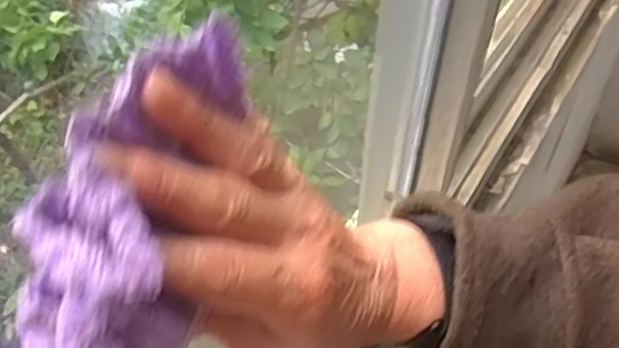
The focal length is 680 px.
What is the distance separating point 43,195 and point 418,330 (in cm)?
17.6

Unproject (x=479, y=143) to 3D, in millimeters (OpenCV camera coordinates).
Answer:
(191, -34, 793)

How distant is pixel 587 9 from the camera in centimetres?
99.7

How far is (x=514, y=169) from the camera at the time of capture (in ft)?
2.614

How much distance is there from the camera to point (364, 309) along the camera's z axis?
0.265 m

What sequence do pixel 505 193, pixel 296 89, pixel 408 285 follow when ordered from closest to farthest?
pixel 408 285
pixel 505 193
pixel 296 89

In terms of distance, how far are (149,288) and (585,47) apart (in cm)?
92.5

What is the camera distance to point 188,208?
200mm

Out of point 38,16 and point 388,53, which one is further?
point 38,16

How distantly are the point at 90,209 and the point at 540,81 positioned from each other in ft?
2.541

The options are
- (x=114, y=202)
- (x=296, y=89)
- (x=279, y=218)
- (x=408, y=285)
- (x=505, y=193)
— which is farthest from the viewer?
(x=296, y=89)

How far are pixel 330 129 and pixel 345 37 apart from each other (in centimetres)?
39.4

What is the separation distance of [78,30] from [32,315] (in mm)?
2202

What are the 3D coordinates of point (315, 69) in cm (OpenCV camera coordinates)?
(1.6, -32.3, 214.0)

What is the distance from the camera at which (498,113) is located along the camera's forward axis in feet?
2.707

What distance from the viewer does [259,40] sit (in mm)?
1757

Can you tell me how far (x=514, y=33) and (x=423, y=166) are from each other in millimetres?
375

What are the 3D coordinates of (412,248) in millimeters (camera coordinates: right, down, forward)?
(44, 32, 298)

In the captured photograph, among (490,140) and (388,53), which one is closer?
(388,53)

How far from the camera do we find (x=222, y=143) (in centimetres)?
21.1

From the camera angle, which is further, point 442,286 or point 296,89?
point 296,89

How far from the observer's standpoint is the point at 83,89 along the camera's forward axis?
2260 millimetres

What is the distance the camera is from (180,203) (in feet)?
0.650
